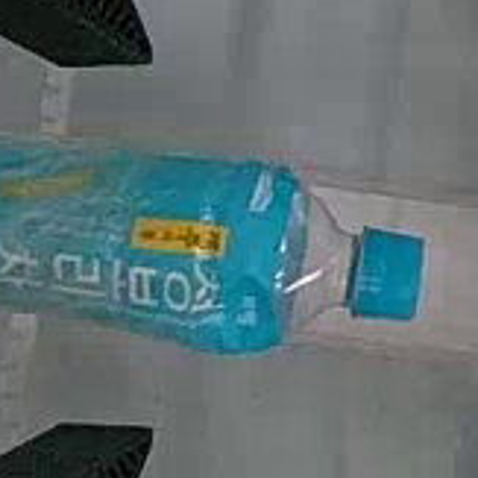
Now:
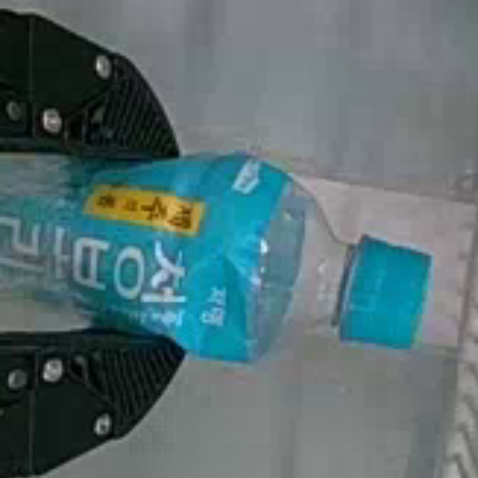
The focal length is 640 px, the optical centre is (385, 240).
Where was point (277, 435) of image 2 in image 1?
[325, 449]
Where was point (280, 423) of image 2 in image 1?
[327, 437]
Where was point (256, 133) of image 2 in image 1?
[301, 147]
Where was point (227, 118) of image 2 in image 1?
[271, 132]
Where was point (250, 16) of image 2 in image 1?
[293, 30]
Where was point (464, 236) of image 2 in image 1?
out of view
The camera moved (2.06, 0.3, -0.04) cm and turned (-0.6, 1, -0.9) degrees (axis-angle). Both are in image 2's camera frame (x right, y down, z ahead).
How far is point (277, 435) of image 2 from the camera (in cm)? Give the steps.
Same point in image 1: (325, 449)
Lens distortion: small
Corrected for the turn = (325, 449) rotated by (0.6, -1, 0.9) degrees = (311, 441)
Disparity in x = 311 - 277 = 34 px
Pixels from centre = 311 - 385 = -74 px
Depth = (focal length · move right - pixels from centre · move ahead) / disparity = (640 · 2.06 - (-74) · (-0.04)) / 34 = (1318.4 - 2.96) / 34 = 1315.44 / 34 = 38.7 cm
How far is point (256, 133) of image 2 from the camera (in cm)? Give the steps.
Same point in image 1: (301, 147)
Lens distortion: small
Corrected for the turn = (301, 147) rotated by (0.6, -1, 0.9) degrees = (291, 139)
Disparity in x = 291 - 256 = 35 px
Pixels from centre = 291 - 385 = -94 px
Depth = (focal length · move right - pixels from centre · move ahead) / disparity = (640 · 2.06 - (-94) · (-0.04)) / 35 = (1318.4 - 3.76) / 35 = 1314.64 / 35 = 37.6 cm
